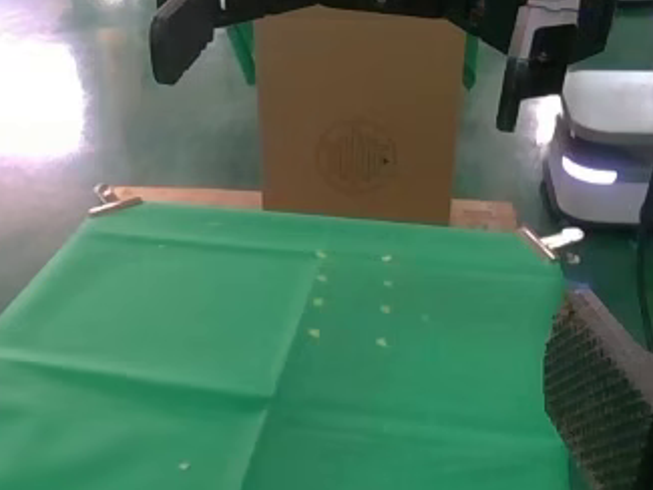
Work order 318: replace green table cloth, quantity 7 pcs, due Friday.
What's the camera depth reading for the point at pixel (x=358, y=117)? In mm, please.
~1718 millimetres

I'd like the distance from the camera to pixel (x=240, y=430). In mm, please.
~758 millimetres

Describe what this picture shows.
A table covered with a creased green cloth, clipped at its far corners, stands in front of an upright piece of brown cardboard, with dark robot parts at the edges of the view.

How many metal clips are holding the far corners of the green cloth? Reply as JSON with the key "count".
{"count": 2}

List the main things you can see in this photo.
Green cloth, metal clips, brown cardboard, dark gripper parts, white and dark machine

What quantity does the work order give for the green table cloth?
7 pcs

